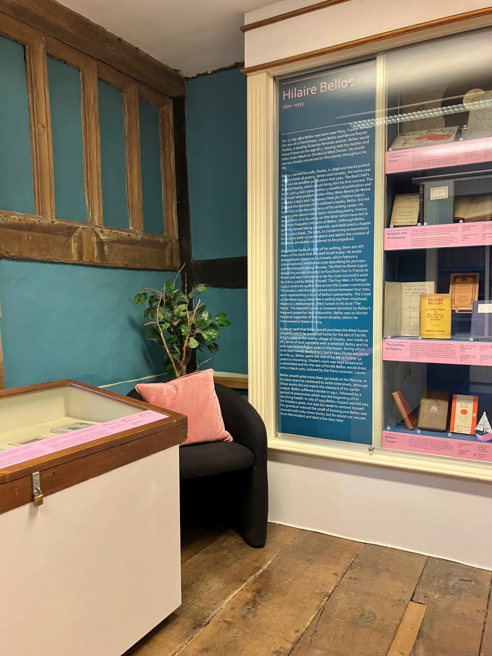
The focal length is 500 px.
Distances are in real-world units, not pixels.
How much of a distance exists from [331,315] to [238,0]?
5.58 feet

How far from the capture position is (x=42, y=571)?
1.45 metres

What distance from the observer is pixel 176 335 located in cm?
303

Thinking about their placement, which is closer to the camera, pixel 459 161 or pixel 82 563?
pixel 82 563

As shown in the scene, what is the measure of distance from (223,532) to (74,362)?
125 centimetres

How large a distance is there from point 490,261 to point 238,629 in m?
1.93

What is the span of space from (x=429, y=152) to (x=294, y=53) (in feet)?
2.85

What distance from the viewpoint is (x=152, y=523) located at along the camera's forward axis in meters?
1.81

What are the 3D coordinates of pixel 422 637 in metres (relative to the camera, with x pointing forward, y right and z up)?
(1.88, 0.66, -1.16)

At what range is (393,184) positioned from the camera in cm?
254

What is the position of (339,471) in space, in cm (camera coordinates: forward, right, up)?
(265, 49, -76)

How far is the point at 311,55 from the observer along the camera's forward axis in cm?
253

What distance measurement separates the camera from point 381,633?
1903mm

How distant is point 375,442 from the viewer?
8.48 feet

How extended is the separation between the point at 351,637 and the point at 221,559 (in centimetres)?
76

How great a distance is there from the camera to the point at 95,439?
65.1 inches

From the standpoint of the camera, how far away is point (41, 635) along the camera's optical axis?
1458mm

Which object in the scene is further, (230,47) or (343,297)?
(230,47)

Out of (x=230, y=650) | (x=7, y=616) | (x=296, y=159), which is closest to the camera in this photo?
(x=7, y=616)

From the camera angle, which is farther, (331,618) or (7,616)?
(331,618)

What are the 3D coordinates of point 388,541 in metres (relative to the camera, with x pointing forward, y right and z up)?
(2.55, 0.73, -1.09)

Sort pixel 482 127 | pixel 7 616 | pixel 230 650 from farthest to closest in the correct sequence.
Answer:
1. pixel 482 127
2. pixel 230 650
3. pixel 7 616

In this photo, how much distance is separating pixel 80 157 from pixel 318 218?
4.54 ft
